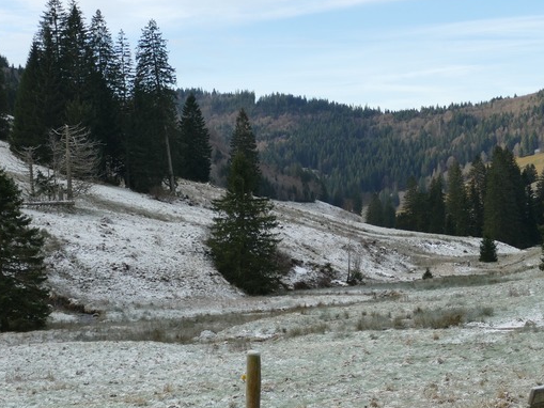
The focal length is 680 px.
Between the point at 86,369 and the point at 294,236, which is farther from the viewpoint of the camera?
the point at 294,236

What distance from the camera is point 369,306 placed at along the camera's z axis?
34.6m

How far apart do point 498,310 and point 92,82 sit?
58100 mm

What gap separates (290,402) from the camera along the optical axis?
14486 millimetres

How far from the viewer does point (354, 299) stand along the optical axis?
43.0m

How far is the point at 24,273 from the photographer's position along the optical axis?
1292 inches

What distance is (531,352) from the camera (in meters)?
16.9

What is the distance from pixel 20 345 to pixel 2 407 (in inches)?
418

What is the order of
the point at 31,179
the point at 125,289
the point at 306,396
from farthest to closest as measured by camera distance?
the point at 31,179, the point at 125,289, the point at 306,396

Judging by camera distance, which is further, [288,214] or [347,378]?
[288,214]

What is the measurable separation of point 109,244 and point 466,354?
117 ft

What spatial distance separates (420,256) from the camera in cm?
7325

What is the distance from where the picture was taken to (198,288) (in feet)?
154

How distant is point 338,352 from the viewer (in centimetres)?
2000

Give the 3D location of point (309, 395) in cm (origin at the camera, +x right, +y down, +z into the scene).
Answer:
(83, 421, 1490)

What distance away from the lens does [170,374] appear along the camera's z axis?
63.9 ft

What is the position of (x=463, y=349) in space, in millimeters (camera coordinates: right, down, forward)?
(5300, 4043, 18541)

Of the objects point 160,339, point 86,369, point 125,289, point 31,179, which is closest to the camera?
point 86,369

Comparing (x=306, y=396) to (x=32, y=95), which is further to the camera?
(x=32, y=95)

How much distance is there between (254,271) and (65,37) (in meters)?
40.4

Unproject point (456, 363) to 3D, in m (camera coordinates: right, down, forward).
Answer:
(4.59, 3.96, 16.61)

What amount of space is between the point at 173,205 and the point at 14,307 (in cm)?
3718

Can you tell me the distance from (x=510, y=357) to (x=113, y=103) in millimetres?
65637
